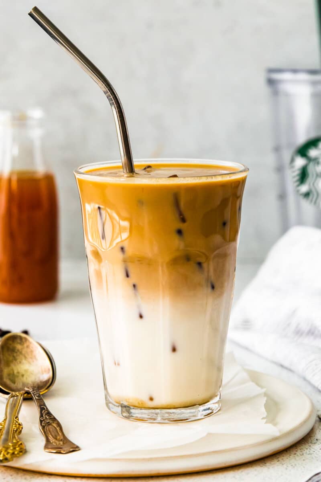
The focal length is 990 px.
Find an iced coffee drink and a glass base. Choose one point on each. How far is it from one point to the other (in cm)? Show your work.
Iced coffee drink: at (162, 281), depth ≈ 50.7 cm
Glass base: at (164, 412), depth ≈ 51.8 cm
Difference in the image plane ≈ 6.9 cm
Depth difference = 51.8 − 50.7 = 1.1 cm
Distance = √(difference in the image plane² + depth difference²) = √(6.9² + 1.1²) = 7.0 cm
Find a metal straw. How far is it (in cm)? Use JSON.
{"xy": [98, 80], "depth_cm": 50.7}
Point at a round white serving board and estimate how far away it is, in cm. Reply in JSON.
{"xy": [217, 445], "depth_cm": 48.0}
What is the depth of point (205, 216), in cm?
50.1
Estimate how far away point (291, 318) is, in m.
0.676
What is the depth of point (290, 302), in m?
0.687
